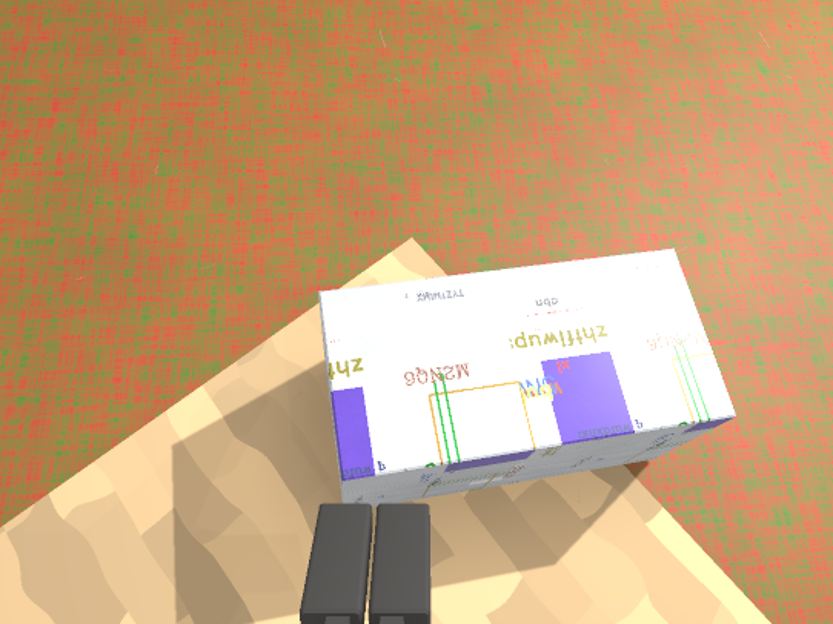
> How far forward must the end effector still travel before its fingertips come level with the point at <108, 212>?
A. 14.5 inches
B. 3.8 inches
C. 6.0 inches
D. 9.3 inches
D. 9.3 inches
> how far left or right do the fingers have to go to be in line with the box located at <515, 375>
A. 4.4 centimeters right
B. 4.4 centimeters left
A. 4.4 centimeters right
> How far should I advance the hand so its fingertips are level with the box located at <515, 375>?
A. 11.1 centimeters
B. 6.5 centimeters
A. 11.1 centimeters
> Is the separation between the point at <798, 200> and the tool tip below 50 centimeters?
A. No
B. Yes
B. Yes
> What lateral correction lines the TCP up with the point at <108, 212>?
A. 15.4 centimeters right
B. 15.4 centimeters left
B. 15.4 centimeters left
